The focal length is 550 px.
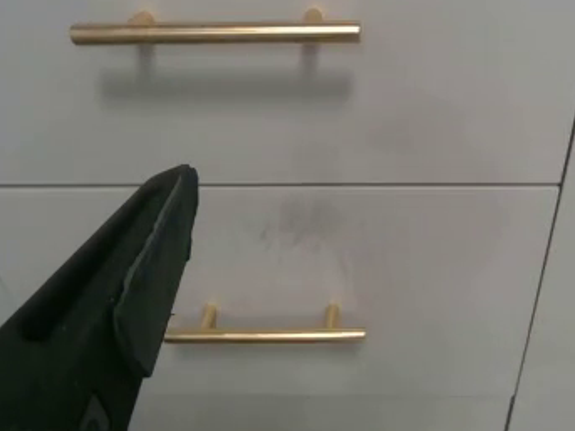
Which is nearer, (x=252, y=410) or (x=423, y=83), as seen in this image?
(x=423, y=83)

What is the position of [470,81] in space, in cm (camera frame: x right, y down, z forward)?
(10.8, -7.9, 30.9)

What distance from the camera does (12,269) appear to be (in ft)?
1.457

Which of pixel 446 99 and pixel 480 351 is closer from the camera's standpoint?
pixel 446 99

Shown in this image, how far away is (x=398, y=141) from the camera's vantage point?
0.339m

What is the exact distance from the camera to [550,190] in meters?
0.351

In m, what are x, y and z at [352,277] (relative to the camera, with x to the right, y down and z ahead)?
(0.051, 0.047, 0.417)

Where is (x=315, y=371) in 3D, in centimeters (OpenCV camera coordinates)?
(2.7, 13.9, 49.4)

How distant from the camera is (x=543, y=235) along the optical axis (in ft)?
1.229

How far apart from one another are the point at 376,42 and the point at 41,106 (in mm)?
204

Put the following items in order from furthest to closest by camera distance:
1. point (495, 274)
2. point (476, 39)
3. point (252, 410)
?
point (252, 410), point (495, 274), point (476, 39)

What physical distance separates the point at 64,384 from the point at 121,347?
0.051ft

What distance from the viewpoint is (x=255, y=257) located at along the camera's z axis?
0.412m

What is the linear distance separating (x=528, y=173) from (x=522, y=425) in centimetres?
31.2

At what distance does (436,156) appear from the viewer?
34.3 cm

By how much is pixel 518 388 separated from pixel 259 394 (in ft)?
0.799

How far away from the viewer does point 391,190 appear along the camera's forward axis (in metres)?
0.363

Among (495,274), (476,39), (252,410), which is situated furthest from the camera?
(252,410)

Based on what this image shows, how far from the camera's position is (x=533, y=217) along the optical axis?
0.365m

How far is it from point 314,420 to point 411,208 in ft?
0.909

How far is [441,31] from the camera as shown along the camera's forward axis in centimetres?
29.2

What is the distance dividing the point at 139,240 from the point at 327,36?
21.4 centimetres

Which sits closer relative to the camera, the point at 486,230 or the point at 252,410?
the point at 486,230
